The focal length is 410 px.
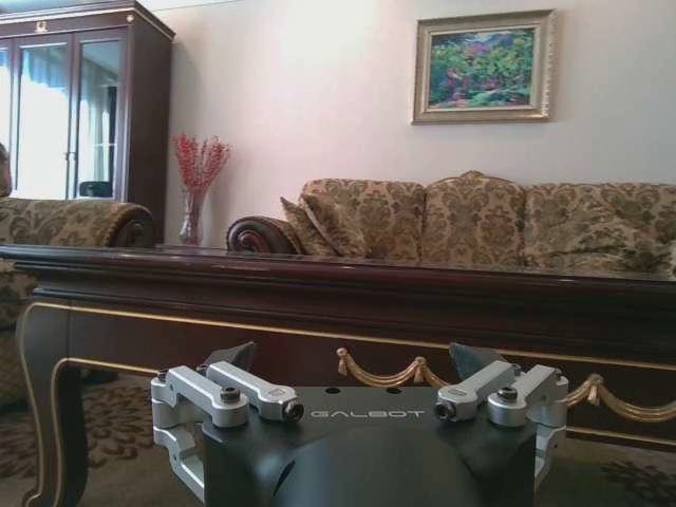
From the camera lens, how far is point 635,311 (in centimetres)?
46.4

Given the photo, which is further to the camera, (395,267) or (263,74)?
(263,74)

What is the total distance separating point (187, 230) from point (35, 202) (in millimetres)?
1152

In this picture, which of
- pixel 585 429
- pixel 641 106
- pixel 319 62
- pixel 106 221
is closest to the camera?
pixel 585 429

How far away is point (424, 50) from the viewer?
2445 millimetres

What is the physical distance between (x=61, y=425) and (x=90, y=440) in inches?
14.47

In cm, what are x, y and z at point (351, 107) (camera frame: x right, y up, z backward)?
(12.0, 93.0, -257.0)

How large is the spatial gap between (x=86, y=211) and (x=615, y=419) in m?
1.56

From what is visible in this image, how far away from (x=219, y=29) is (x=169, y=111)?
656 millimetres

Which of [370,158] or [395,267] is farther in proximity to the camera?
[370,158]

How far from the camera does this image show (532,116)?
229.4cm

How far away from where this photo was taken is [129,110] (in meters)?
2.52

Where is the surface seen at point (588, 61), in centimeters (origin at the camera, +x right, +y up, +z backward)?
(140.5, 106.5, -223.1)

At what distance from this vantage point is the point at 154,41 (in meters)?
2.69

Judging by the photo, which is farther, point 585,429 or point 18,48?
point 18,48

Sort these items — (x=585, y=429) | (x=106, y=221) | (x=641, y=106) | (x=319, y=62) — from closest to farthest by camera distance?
(x=585, y=429)
(x=106, y=221)
(x=641, y=106)
(x=319, y=62)

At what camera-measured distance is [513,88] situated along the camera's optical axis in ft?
7.62

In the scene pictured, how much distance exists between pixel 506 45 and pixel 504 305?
7.709 feet

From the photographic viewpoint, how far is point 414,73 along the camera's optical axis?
246.1cm

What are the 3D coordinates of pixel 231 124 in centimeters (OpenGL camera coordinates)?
(-67.5, 89.2, -277.8)

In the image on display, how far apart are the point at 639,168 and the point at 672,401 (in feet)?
7.21

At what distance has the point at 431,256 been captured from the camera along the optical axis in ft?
6.90

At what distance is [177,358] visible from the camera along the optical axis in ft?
2.08
